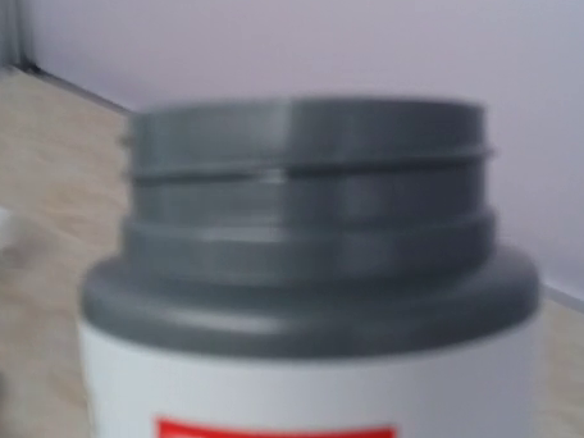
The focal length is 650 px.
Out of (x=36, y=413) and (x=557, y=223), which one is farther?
(x=557, y=223)

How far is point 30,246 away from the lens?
575 mm

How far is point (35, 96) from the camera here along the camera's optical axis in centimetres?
81.2

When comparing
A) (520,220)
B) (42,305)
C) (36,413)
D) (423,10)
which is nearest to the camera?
(36,413)

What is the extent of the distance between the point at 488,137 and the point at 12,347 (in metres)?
0.447

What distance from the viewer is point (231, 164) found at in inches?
2.31

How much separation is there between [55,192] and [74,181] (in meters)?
0.027

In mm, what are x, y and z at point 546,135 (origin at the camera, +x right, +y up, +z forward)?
(226, 74, 555)

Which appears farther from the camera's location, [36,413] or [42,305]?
[42,305]

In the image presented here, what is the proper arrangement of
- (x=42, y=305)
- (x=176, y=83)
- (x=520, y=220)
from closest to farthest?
(x=42, y=305)
(x=520, y=220)
(x=176, y=83)

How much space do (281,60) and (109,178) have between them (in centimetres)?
21.9

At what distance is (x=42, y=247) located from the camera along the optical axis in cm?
57.5

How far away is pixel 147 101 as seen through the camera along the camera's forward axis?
2.672 feet

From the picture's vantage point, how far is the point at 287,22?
0.648m

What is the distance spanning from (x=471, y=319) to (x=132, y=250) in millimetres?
35

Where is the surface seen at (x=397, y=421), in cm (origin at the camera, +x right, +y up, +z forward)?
(0.8, -1.6, 5.1)

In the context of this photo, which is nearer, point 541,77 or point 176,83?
point 541,77

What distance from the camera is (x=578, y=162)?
54.9 centimetres

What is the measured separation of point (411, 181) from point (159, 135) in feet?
0.085

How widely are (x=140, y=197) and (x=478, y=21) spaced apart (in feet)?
1.742

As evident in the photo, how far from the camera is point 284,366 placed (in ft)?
0.163

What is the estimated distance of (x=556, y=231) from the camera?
23.29 inches

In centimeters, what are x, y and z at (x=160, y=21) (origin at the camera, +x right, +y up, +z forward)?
(-15.5, 23.2, 74.0)
